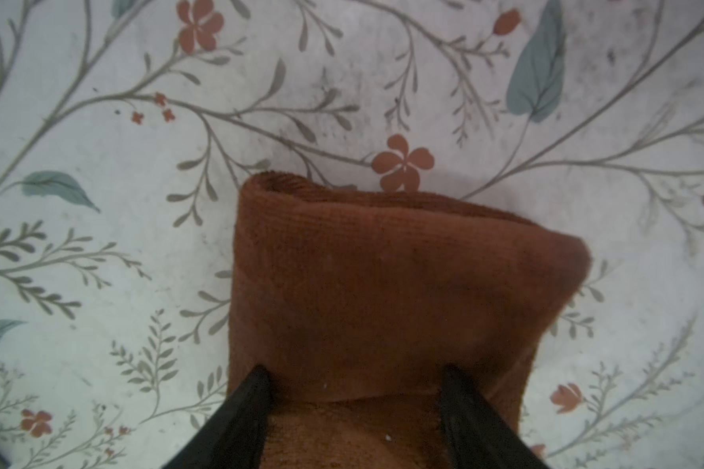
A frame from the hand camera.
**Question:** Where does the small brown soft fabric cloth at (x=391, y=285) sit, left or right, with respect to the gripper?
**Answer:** Right

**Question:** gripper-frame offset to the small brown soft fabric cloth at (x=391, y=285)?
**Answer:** Right by 1.1 cm, then up by 3.7 cm, then forward by 0.5 cm

